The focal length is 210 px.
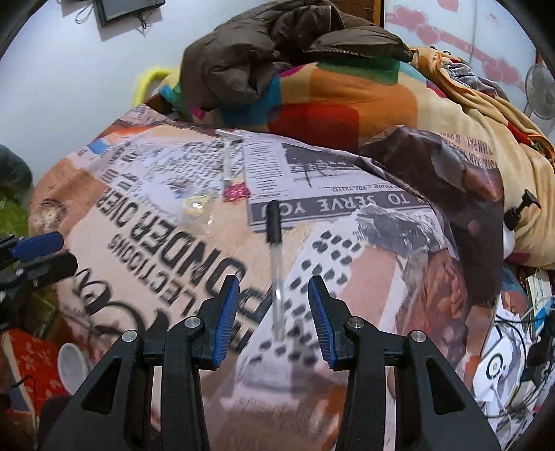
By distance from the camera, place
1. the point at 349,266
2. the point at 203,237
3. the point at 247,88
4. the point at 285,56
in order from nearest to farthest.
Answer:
1. the point at 349,266
2. the point at 203,237
3. the point at 247,88
4. the point at 285,56

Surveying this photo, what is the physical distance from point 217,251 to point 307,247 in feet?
0.27

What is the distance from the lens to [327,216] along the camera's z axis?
20.5 cm

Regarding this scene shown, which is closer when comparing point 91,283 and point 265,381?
point 265,381

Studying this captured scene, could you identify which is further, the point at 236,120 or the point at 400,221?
the point at 236,120

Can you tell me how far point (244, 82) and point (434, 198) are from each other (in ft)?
1.10

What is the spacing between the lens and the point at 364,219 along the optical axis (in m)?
0.20

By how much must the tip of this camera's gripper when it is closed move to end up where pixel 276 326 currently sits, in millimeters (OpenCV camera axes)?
(3, 38, 23)

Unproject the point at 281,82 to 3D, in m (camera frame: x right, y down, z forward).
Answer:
(0.018, -0.262, 0.314)

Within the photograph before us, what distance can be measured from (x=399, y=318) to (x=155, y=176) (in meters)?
0.34

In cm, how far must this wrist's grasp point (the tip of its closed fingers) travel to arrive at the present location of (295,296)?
4.3

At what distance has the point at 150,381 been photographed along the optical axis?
0.188 ft

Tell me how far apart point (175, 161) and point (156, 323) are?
0.23 metres

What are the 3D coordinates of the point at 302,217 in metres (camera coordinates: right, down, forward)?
(0.030, -0.012, 0.207)

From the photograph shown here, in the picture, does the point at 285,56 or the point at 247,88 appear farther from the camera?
the point at 285,56

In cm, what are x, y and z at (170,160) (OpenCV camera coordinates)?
(-15.7, -10.8, 29.5)

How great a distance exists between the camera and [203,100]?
1.059 ft

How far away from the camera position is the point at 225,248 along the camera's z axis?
196 millimetres

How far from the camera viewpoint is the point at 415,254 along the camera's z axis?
170 mm

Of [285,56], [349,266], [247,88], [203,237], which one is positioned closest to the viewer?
[349,266]

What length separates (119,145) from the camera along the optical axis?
13.96 inches

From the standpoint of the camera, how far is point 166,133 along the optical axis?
365mm

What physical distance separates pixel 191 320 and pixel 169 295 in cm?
11.5

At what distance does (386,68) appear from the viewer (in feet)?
0.89

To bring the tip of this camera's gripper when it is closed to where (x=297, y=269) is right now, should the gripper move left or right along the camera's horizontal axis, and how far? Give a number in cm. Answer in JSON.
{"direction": "right", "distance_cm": 2.1}

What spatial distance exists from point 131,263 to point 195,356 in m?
0.18

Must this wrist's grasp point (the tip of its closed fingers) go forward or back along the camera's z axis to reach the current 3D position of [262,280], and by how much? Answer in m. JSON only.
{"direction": "forward", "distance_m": 0.046}
